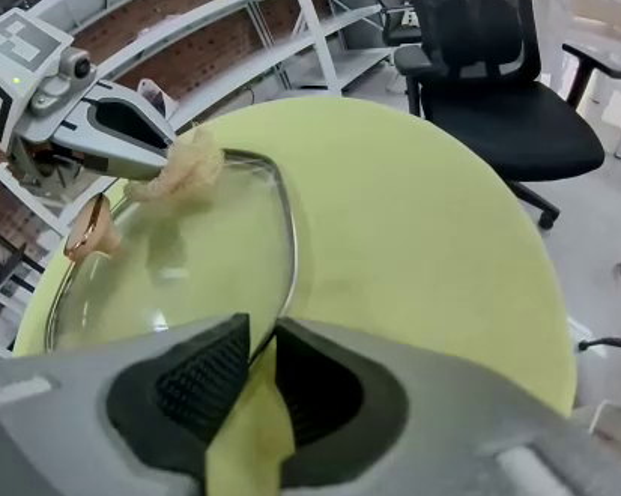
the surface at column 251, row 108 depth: 303 millimetres
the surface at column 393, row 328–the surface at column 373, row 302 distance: 16 millimetres
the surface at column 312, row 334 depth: 96 millimetres
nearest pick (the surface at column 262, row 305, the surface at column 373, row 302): the surface at column 373, row 302
